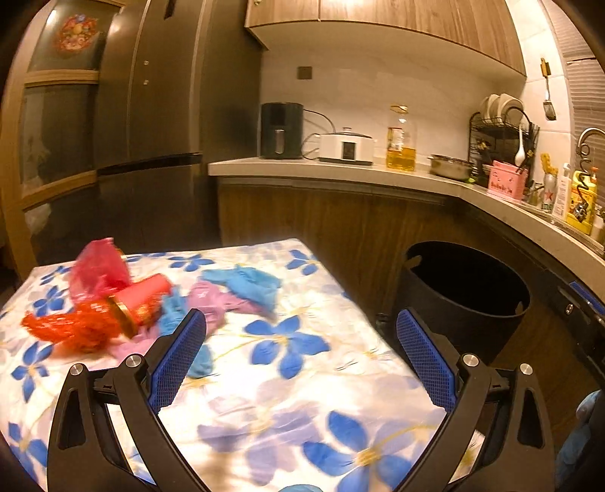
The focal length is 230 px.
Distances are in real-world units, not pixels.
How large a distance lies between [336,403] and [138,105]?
1110 mm

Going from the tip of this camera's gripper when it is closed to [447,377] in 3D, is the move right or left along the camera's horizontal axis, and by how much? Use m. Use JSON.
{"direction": "right", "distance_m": 0.050}

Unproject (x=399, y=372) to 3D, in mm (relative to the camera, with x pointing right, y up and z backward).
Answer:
(112, -142, -222)

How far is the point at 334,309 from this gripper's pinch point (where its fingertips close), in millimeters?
210

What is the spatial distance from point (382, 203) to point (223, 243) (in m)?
0.673

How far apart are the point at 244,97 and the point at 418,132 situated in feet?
3.220

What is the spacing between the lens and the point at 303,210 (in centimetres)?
86.1

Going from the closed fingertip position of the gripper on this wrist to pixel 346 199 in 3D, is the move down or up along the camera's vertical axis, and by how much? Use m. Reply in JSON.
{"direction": "up", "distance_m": 0.208}

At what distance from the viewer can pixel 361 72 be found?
1.031m

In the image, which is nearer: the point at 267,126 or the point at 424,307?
the point at 424,307

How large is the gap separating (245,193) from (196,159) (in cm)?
23.6

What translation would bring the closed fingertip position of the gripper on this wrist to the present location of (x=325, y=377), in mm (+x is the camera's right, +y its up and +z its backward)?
(25, -96, -78)

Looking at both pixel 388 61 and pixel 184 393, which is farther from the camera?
pixel 388 61

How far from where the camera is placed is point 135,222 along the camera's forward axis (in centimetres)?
87.6

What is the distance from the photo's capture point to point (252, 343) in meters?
0.244

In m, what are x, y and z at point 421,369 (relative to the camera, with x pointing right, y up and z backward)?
(0.051, -0.052, -0.079)

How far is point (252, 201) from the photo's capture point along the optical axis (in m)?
0.882

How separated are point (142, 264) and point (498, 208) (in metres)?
0.850

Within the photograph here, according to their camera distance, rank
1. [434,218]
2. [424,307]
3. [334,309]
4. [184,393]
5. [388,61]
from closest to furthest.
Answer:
[184,393], [424,307], [334,309], [434,218], [388,61]

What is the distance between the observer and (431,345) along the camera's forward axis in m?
0.076

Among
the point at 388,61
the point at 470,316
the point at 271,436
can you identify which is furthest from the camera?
the point at 388,61

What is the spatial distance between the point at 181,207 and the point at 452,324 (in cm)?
89.2

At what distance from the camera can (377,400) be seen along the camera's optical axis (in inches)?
7.23

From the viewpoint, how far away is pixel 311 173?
0.789 metres

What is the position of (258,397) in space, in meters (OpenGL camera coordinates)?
(-0.040, -0.138, -0.182)

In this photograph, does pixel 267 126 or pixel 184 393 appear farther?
pixel 267 126

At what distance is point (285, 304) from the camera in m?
0.333
